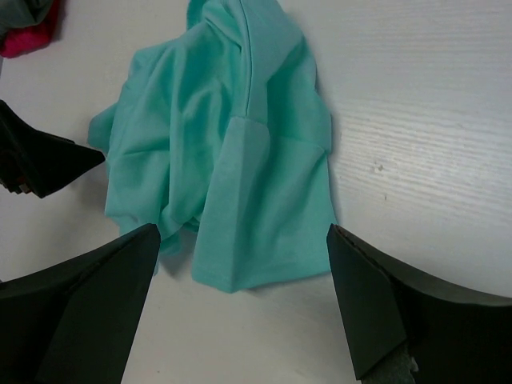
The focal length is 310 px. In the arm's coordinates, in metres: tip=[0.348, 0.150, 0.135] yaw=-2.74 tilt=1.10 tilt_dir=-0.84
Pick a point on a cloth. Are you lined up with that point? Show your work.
Cloth: pixel (214, 136)
Going straight down, the gripper lands at: (323, 232)
Error right in the picture ≈ -0.073 m
Error up in the picture ≈ 0.076 m
Picture right, in the arm's axes = (cos(yaw), sin(yaw)) = (cos(-2.74), sin(-2.74)) = (-0.920, -0.391)
Picture up, in the arm's axes = (-sin(yaw), cos(yaw)) = (0.391, -0.920)
Move = error right * picture right + error up * picture up = -0.073 * (-0.920, -0.391) + 0.076 * (0.391, -0.920) = (0.097, -0.041) m
Target = tip + move = (0.348, 0.150) + (0.097, -0.041) = (0.445, 0.109) m
Length of the move = sqrt(0.097^2 + (-0.041)^2) = 0.105 m
Lined up (within 0.02 m)? 0.105 >= 0.02, so no
